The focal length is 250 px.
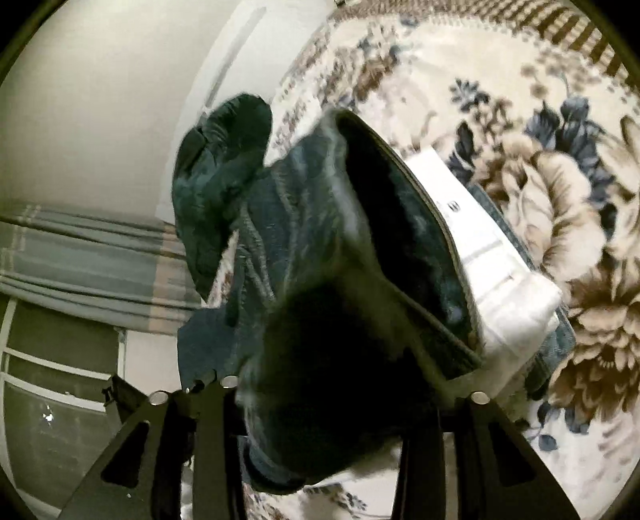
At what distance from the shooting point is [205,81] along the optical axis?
1278 mm

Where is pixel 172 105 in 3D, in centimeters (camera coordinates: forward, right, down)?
(132.5, -116.8, -131.6)

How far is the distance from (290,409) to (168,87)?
2.182 m

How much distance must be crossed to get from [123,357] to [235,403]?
198.4 centimetres

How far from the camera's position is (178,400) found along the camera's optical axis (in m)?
0.071

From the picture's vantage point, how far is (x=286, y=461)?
62 mm

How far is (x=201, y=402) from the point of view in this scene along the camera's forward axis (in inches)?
2.78

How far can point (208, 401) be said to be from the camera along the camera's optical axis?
70 millimetres

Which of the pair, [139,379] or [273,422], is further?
[139,379]

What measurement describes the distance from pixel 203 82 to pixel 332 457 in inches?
83.59

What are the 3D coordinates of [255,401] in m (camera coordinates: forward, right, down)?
(0.065, -0.020, 0.039)

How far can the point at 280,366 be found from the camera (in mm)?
67

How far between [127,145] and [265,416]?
7.849ft

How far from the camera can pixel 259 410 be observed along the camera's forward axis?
64 mm

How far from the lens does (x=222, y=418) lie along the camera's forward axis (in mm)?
62

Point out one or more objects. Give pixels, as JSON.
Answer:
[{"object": "striped curtain", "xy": [80, 256]}, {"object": "waistband", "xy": [400, 223]}]

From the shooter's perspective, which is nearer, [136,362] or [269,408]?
[269,408]

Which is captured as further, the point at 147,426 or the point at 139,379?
the point at 139,379
